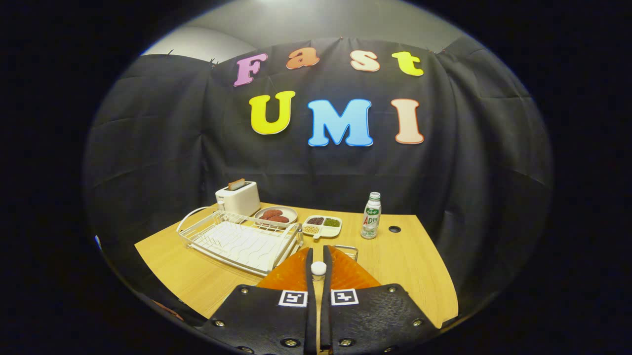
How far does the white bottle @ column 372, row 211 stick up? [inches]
8.0
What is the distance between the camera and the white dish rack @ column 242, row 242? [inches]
19.4
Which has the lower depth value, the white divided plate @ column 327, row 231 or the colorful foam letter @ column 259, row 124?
white divided plate
